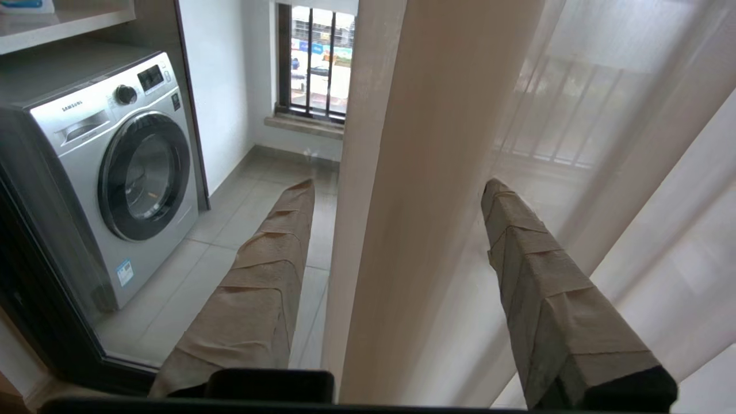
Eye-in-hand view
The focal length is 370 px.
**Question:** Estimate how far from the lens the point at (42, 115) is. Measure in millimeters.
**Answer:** 915 millimeters

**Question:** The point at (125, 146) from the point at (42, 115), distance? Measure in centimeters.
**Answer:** 24.1 centimeters

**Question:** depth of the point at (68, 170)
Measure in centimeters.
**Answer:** 99.2 centimeters

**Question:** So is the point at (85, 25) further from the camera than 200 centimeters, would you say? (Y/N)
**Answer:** N

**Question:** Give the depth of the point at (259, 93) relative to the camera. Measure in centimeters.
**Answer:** 198.4 centimeters

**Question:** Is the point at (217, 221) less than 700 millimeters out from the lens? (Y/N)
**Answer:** N

